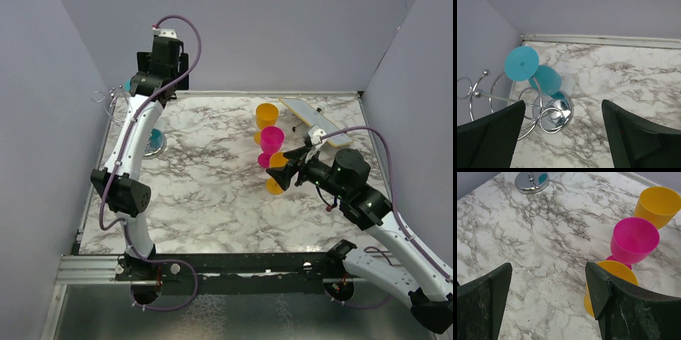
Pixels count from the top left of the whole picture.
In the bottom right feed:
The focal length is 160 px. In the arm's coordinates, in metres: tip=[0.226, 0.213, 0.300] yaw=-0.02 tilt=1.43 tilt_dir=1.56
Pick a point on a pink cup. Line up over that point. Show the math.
Pink cup: at (634, 245)
Where the gripper would land: (565, 312)
Error right in the image ≈ 0.170 m
Error up in the image ≈ 0.120 m
Image right, in the arm's axes = (cos(yaw), sin(yaw)) = (cos(-0.02), sin(-0.02)) = (1.000, -0.020)
Image up, in the arm's axes = (-sin(yaw), cos(yaw)) = (0.020, 1.000)
Move = error right × image right + error up × image up = 0.170 × (1.000, -0.020) + 0.120 × (0.020, 1.000) = (0.172, 0.117) m
New position = tip + move = (0.226, 0.213) + (0.172, 0.117) = (0.398, 0.330) m
Distance to move = √(0.172² + 0.117²) = 0.208 m
Lined up before moving (within 0.02 m)? 0.208 ≥ 0.02, so no
